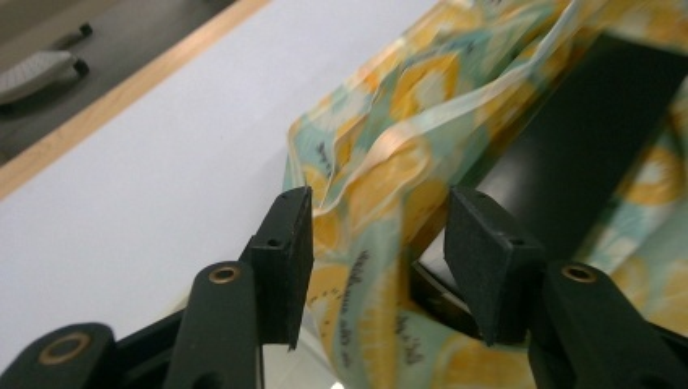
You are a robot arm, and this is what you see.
[request] What's the depth of the box at (591, 146) in this frame? Report lengths in millimeters. No need to be exact. Reply in plain English.
[reply] Estimated at 164 mm.
[request] For this image, is the spot at (625, 64) less than 90 mm away from the camera?
[reply] no
[request] How far off is the spot at (189, 190) from whoever took this picture? Report lengths in millimeters. No need to be exact. Reply in plain English.
[reply] 260 mm, roughly.
[request] Is it the case that the spot at (60, 70) lies farther from the camera than the spot at (383, 25)?
[reply] yes
[request] depth of the spot at (455, 239)
Report lengths in millimeters. No need to be exact. Reply in plain English.
[reply] I'd estimate 97 mm.
[request] How far does the spot at (176, 224) lie from the point of view of this shot? Report lengths in millimeters. No need to be exact. Reply in plain English.
[reply] I'd say 246 mm.
[request] Next, the distance between the spot at (60, 70) and the box at (591, 146). Report lengths in millimeters. No need to be exact. Reply in plain English.
[reply] Just about 1819 mm.
